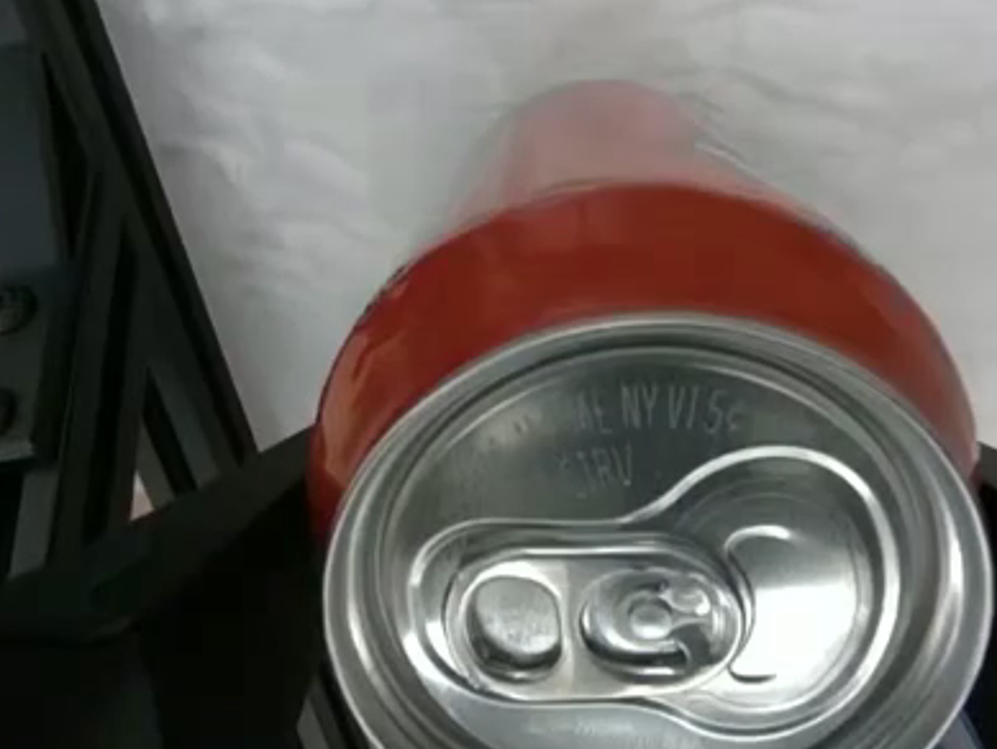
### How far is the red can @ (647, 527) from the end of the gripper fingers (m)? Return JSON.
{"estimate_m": 0.038}

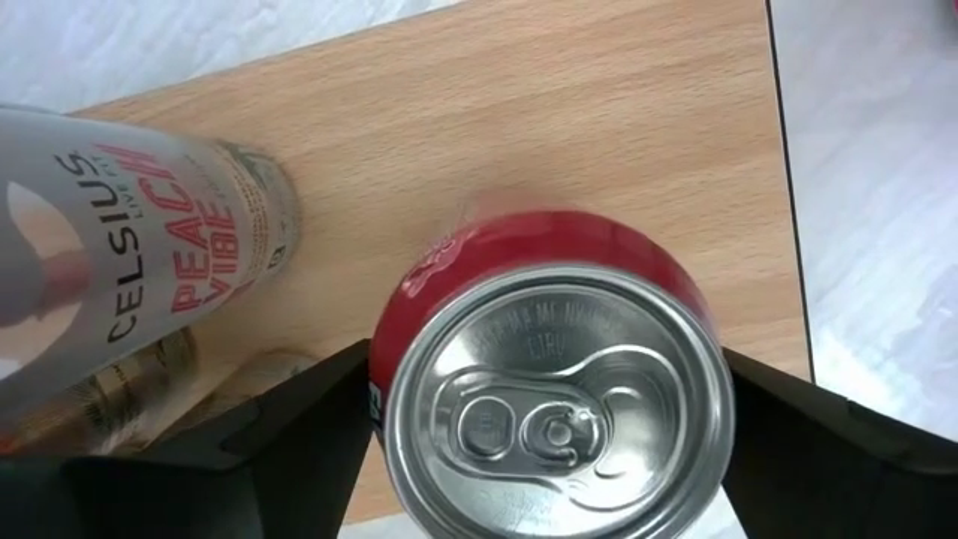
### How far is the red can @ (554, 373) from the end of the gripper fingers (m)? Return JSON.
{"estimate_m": 0.030}

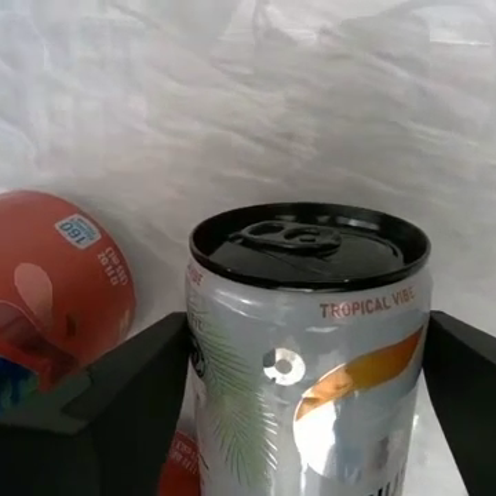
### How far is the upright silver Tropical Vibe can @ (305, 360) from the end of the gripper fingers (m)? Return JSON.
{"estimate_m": 0.025}

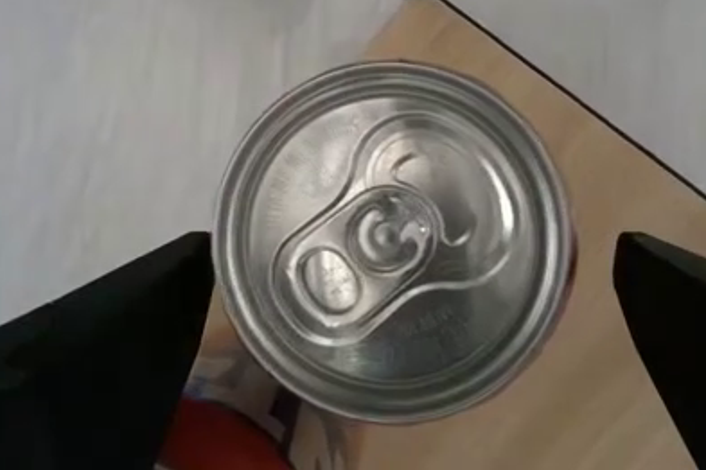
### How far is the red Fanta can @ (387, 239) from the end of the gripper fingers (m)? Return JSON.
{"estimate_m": 0.024}

